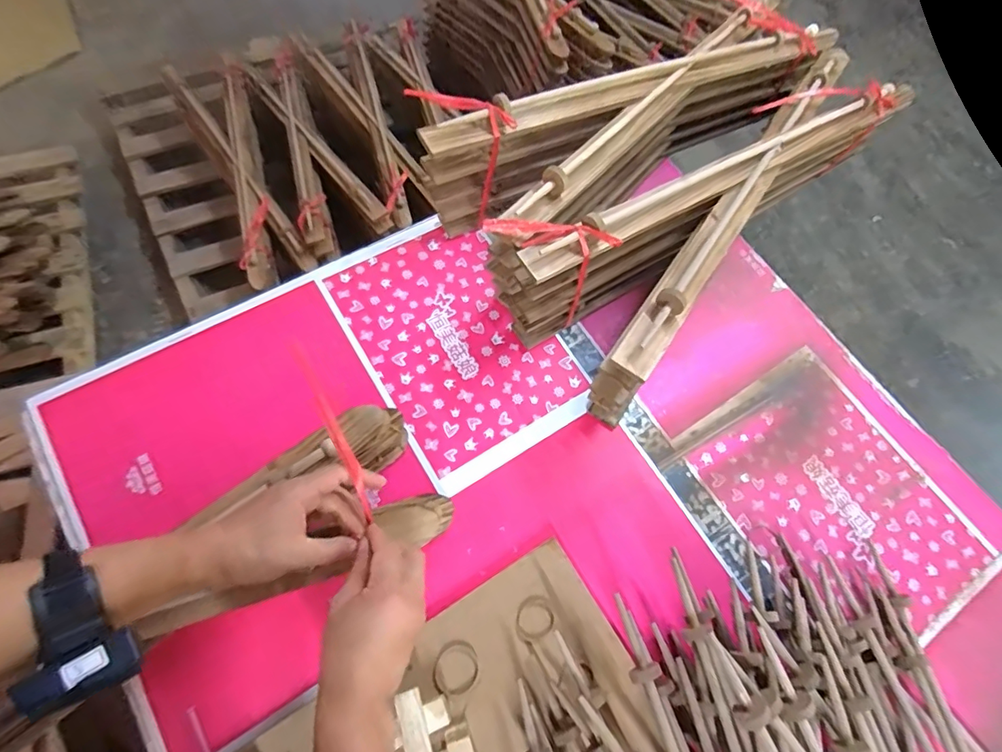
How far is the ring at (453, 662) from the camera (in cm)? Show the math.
Opposite edges: (456, 639), (456, 695)
True size ≈ 6.8 cm
Size in pixels = 695 − 639 = 56 px
Focal length ≈ 500 px
Depth = focal length × true size ÷ size in pixels = 500 × 6.8 ÷ 56 = 60.7 cm
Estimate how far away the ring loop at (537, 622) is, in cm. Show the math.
Opposite edges: (530, 596), (530, 644)
True size ≈ 6.1 cm
Size in pixels = 644 − 596 = 48 px
Depth = focal length × true size ÷ size in pixels = 500 × 6.1 ÷ 48 = 63.5 cm
